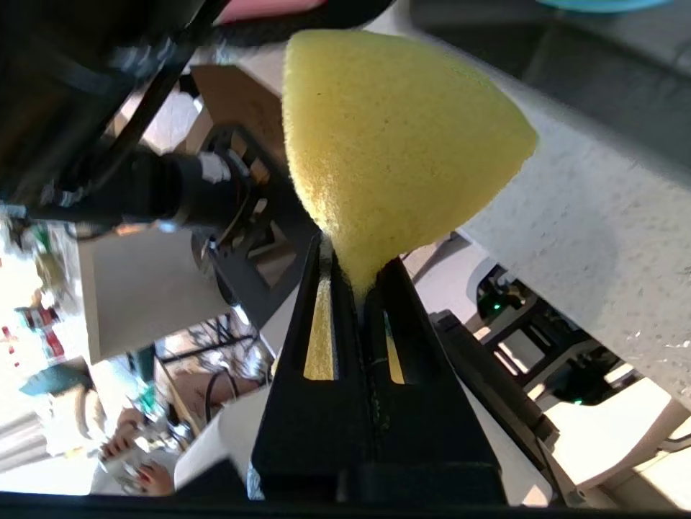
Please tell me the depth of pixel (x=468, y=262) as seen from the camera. Roughly 1094 millimetres from the viewpoint.
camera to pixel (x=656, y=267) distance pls Pixel (x=656, y=267) sits about 260 millimetres away.
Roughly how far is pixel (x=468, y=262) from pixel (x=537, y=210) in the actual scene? 815 millimetres
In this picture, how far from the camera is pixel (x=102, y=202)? 378 millimetres or so.
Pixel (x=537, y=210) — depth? Depth: 295 millimetres.
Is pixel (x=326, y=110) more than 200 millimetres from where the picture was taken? no
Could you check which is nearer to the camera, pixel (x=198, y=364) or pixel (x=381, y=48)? Looks like pixel (x=381, y=48).
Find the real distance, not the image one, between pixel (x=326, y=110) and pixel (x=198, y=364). They're about 2182 millimetres apart.
